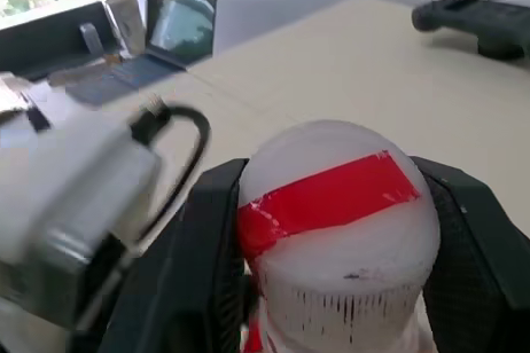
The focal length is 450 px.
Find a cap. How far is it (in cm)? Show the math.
Position in the image: (337, 209)
Edges: (252, 268), (439, 225)
Apparent span = √((439 - 252)² + (268 - 225)²) = 192 px
Physical span ≈ 3.2 cm
Distance = focal length · physical span / apparent span = 450 · 3.2 / 192 = 7.5 cm
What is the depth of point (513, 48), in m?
0.547
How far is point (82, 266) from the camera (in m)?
0.112
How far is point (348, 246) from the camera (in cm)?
6.9
